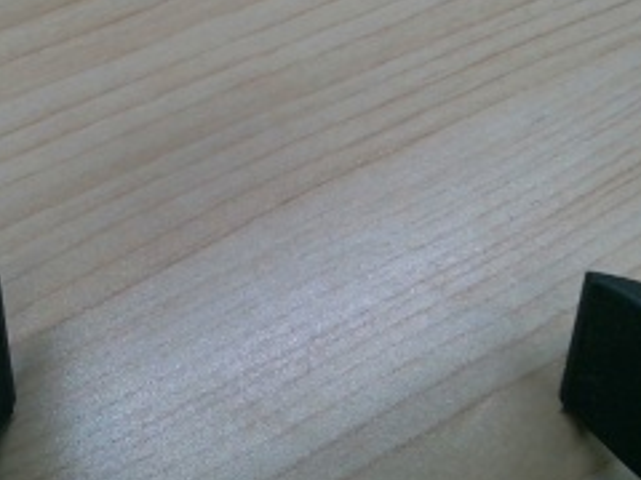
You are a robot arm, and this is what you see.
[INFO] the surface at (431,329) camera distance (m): 0.15
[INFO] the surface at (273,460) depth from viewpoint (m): 0.12
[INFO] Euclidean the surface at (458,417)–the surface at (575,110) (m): 0.10
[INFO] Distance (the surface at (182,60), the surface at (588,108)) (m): 0.12
